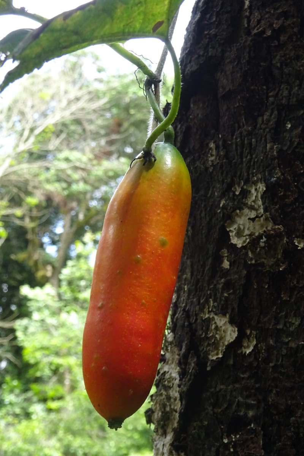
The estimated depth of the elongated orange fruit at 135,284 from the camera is 201 millimeters.
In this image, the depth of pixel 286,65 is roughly 247 millimeters.
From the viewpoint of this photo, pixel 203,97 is 271 millimeters away.
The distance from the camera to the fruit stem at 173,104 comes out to 212 millimeters.
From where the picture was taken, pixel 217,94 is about 267 millimeters away.
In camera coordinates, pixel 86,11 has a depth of 197 millimeters.
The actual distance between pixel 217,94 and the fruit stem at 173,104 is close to 61 millimeters.
